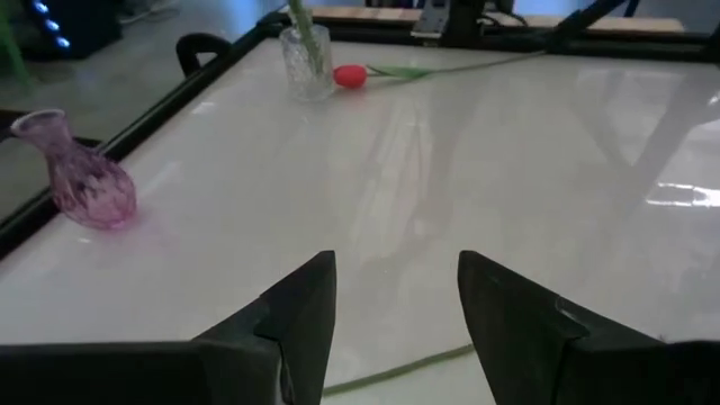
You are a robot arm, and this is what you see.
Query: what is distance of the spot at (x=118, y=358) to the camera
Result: Its depth is about 1.4 inches.
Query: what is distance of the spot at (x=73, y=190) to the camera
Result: Its depth is about 12.3 inches.
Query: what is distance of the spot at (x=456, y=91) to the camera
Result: Its depth is about 19.8 inches.
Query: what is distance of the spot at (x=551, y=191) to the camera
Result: Its depth is about 14.0 inches.
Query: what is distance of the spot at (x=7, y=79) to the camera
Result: Its depth is about 100.5 inches.
